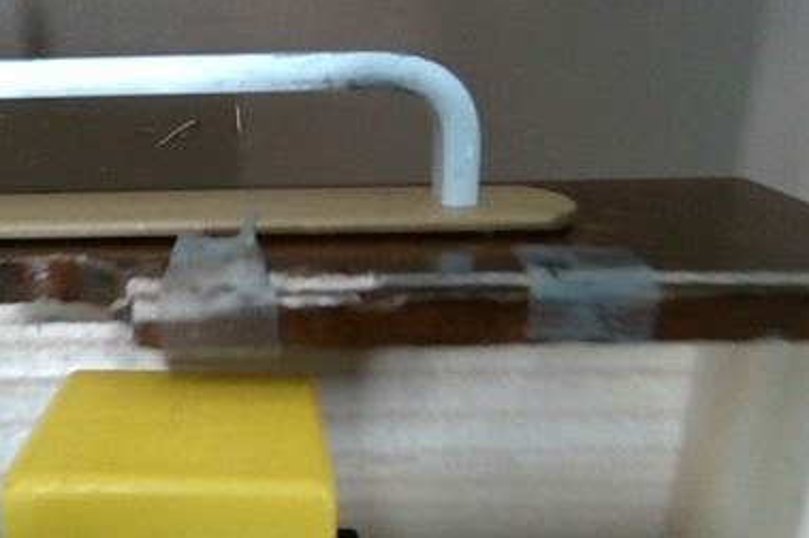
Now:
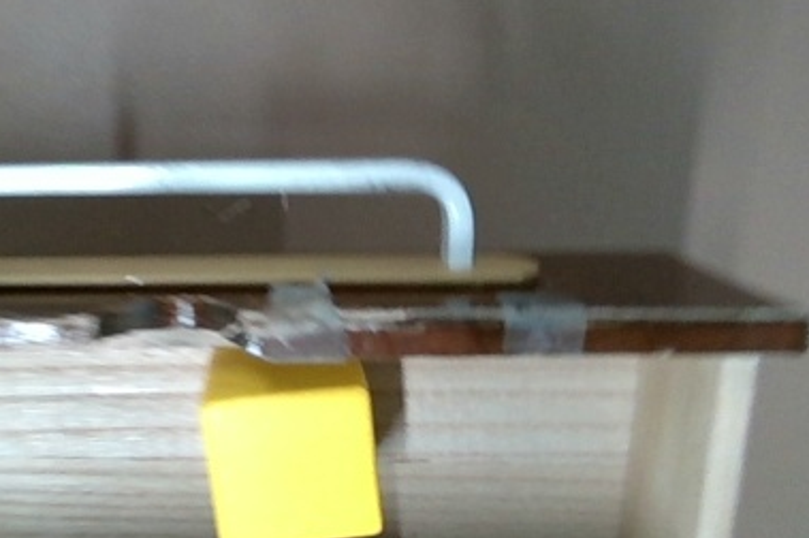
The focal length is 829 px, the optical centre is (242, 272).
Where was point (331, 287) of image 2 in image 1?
[265, 239]
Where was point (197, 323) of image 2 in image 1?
[65, 296]
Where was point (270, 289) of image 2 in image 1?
[176, 243]
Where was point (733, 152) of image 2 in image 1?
[804, 48]
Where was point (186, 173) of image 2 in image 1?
[54, 72]
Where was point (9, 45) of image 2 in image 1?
out of view
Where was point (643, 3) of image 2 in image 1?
out of view
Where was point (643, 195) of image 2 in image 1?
[687, 105]
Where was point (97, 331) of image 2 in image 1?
out of view
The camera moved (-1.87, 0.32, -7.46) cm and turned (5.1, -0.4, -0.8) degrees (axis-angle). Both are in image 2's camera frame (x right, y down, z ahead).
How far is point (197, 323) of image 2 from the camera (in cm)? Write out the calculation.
Same point in image 1: (65, 296)
Lens distortion: small
Without the rotation = (65, 296) rotated by (-5.1, 0.4, 0.8) degrees = (69, 368)
Parallax in x = 69 - 197 = -128 px
Pixels from centre = 69 - 242 = -173 px
Depth = (focal length * move right - pixels from centre * move ahead) / parallax = (829 * (-1.87) - (-173) * (-7.46)) / (-128) = (-1550.23 - 1290.58) / (-128) = -2840.81 / (-128) = 22.2 cm
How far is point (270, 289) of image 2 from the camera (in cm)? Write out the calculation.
Same point in image 1: (176, 243)
Lens distortion: small
Without the rotation = (176, 243) rotated by (-5.1, 0.4, 0.8) degrees = (182, 316)
Parallax in x = 182 - 270 = -88 px
Pixels from centre = 182 - 242 = -60 px
Depth = (focal length * move right - pixels from centre * move ahead) / parallax = (829 * (-1.87) - (-60) * (-7.46)) / (-88) = (-1550.23 - 447.6) / (-88) = -1997.83 / (-88) = 22.7 cm
